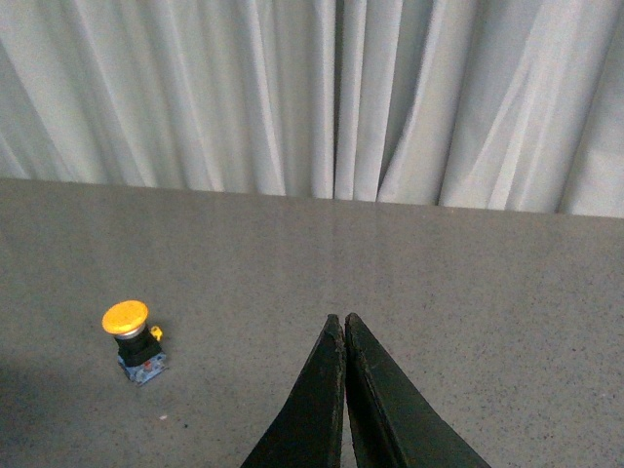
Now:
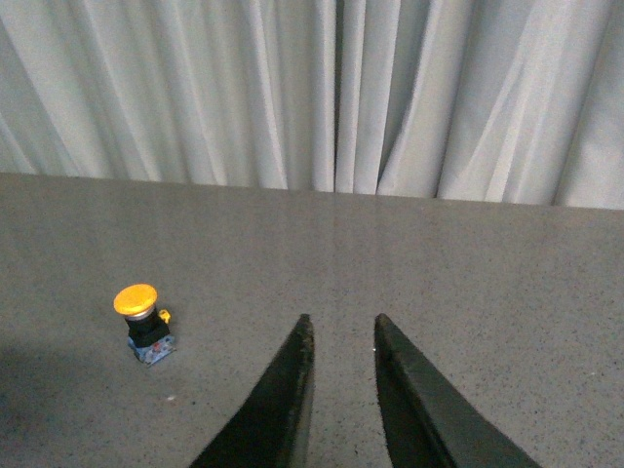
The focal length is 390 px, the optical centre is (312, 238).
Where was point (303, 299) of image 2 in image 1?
[301, 313]
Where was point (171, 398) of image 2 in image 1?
[162, 420]
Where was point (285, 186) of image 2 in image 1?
[283, 192]
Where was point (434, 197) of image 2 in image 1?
[436, 204]
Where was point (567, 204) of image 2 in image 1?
[573, 212]
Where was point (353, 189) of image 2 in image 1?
[353, 196]
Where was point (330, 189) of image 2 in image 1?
[329, 196]
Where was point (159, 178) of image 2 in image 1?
[154, 184]
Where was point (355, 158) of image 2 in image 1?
[355, 164]
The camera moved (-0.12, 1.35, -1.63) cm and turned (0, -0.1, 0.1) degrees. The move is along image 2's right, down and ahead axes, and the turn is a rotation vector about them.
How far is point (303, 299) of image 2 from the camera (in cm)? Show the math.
Match in image 1: (301, 313)
Lens distortion: small
Without the rotation = (301, 313) rotated by (0, 0.1, -0.1) degrees = (302, 313)
Parallax in y = 313 - 299 = 14 px
Pixels from centre = 313 - 238 = 75 px
Depth = (focal length × move down - pixels from centre × move ahead) / parallax = (390 × 1.35 - 75 × (-1.63)) / 14 = (526.5 - (-122.25)) / 14 = 648.75 / 14 = 46.3 cm
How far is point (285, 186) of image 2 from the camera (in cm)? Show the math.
Match in image 1: (283, 192)
Lens distortion: small
Without the rotation = (283, 192) rotated by (0, 0.1, -0.1) degrees = (284, 192)
Parallax in y = 192 - 186 = 6 px, too small to triangulate
Estimated depth ≈ 72.3 cm
